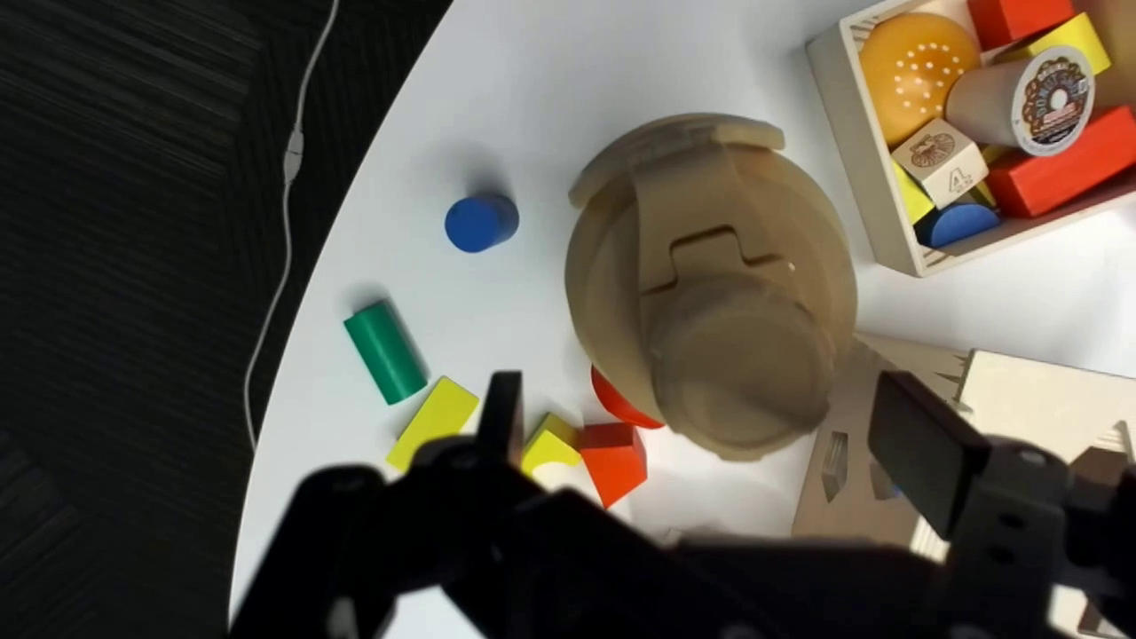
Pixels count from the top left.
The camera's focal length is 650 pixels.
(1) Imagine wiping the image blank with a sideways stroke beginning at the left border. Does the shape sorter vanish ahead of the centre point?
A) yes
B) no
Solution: B)
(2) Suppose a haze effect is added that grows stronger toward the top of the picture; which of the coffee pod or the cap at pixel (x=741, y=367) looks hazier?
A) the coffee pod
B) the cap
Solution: A)
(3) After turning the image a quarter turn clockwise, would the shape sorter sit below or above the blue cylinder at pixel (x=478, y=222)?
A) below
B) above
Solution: A)
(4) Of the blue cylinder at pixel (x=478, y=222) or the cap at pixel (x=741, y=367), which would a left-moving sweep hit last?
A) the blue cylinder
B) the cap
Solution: A)
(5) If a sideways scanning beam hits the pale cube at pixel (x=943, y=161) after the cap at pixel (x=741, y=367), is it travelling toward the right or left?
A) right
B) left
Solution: A)
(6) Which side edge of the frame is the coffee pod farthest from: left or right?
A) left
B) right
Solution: A)
